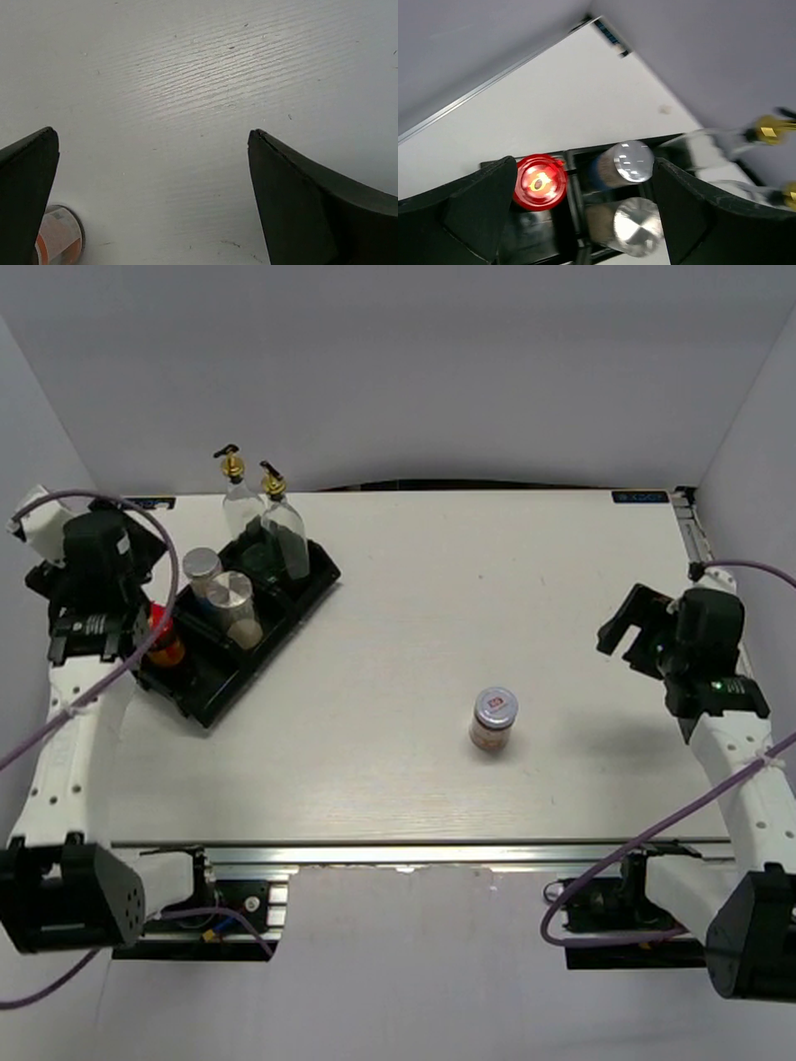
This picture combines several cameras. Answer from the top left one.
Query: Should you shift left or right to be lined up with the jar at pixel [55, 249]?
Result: With the gripper as reference, the jar at pixel [55, 249] sits to the left.
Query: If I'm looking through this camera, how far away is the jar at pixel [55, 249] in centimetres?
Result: The z-distance from the camera to the jar at pixel [55, 249] is 28.9 centimetres.
